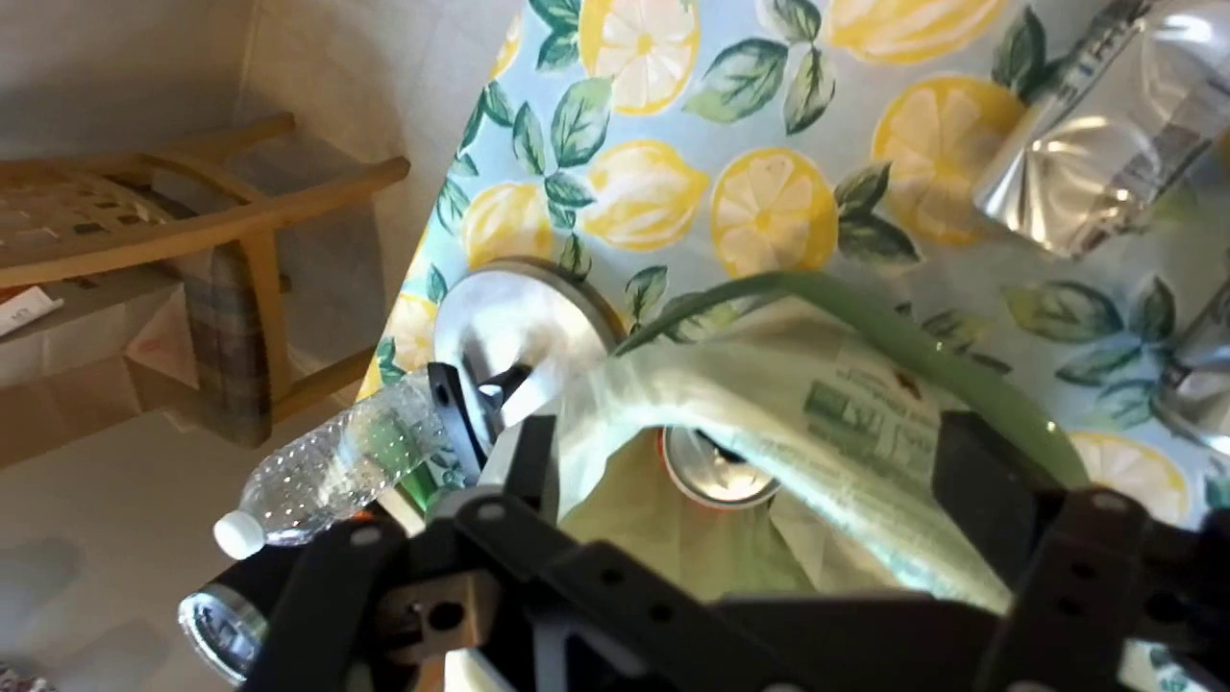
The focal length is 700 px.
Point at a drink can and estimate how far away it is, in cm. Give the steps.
Position in the image: (715, 477)
Edges: (657, 442), (758, 504)
Size in pixels = √((758 − 657)² + (504 − 442)²) = 119 px
Physical size ≈ 4.7 cm
Distance from the camera = focal length × physical size ÷ size in pixels = 700 × 4.7 ÷ 119 = 27.6 cm
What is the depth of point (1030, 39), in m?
0.310
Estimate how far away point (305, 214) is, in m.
1.227
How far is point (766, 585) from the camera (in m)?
0.388
